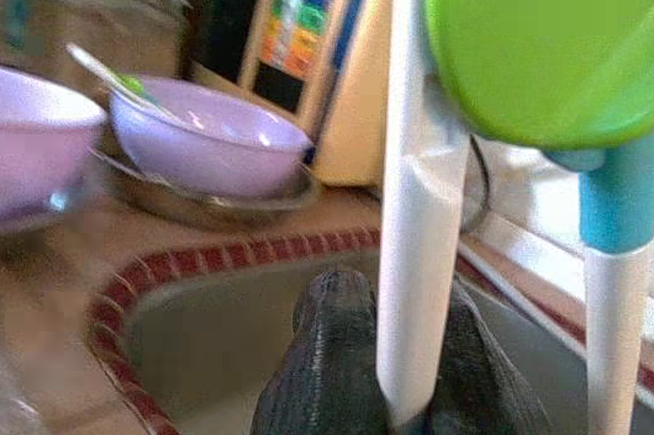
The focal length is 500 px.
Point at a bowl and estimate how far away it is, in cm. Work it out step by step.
Pixel: (230, 148)
Edges: (111, 110), (298, 172)
Apparent span = √((298 − 111)² + (172 − 110)²) = 197 px
Actual span ≈ 13.0 cm
Distance = focal length × actual span ÷ apparent span = 500 × 13.0 ÷ 197 = 33.0 cm
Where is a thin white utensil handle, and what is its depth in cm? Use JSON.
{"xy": [618, 277], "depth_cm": 6.9}
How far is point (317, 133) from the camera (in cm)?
42.5
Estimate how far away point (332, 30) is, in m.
0.403
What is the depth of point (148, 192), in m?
0.303
